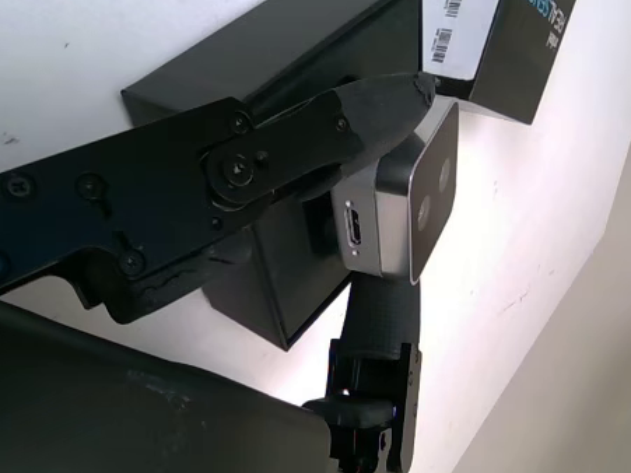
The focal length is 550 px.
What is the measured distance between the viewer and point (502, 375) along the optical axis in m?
0.762

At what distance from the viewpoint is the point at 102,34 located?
5.97 inches

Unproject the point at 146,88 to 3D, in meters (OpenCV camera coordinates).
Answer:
(-0.047, -0.041, 0.154)

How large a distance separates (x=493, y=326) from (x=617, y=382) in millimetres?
596

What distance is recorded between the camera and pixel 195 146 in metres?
0.088

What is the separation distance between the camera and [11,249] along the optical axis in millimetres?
69

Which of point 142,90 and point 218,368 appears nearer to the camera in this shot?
point 142,90

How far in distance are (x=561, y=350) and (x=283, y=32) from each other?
97.7 cm

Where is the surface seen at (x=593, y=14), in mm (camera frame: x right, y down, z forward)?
(259, -205, 536)

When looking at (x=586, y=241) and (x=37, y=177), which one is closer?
(x=37, y=177)

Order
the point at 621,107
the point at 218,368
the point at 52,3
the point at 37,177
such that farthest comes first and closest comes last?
the point at 621,107, the point at 218,368, the point at 52,3, the point at 37,177

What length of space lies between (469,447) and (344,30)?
721 mm

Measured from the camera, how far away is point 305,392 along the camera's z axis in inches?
11.26

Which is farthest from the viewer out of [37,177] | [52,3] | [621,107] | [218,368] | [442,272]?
[621,107]

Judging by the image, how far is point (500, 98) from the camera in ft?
0.928

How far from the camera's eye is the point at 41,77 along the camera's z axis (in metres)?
0.141

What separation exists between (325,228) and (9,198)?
0.119 meters

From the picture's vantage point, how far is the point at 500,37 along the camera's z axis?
25.9 centimetres

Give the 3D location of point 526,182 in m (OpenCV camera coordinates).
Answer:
(0.201, -0.051, 0.538)

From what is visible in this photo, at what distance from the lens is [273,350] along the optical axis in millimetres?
250

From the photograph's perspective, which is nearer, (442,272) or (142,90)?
(142,90)

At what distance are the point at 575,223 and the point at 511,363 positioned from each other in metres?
0.224

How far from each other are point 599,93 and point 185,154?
688 mm
